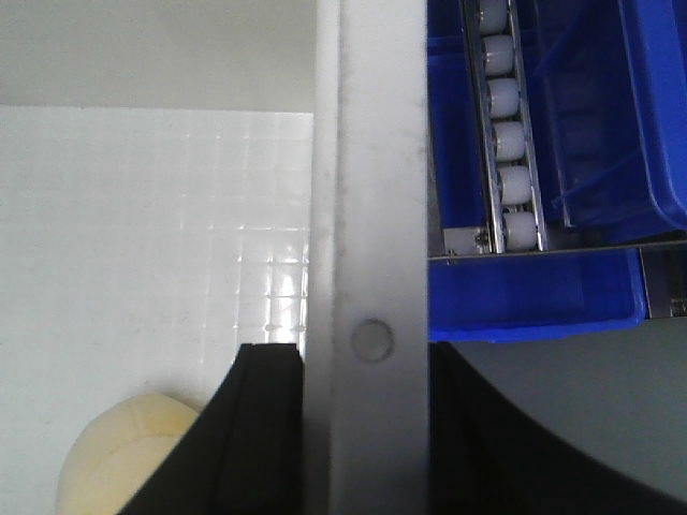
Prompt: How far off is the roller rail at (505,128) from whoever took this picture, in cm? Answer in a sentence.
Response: Relative to the camera, the roller rail at (505,128) sits at a depth of 43 centimeters.

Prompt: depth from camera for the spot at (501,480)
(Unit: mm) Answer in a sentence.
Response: From where the picture was taken, the spot at (501,480) is about 68 millimeters away.

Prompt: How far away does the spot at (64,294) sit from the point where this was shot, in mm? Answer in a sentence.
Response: From the viewpoint of this photo, the spot at (64,294) is 318 millimeters away.

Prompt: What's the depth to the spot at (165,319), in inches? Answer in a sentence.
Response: The spot at (165,319) has a depth from the camera of 12 inches.

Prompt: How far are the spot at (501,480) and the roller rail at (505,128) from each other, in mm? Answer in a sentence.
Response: The spot at (501,480) and the roller rail at (505,128) are 397 millimeters apart.

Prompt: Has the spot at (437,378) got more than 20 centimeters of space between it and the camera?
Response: no

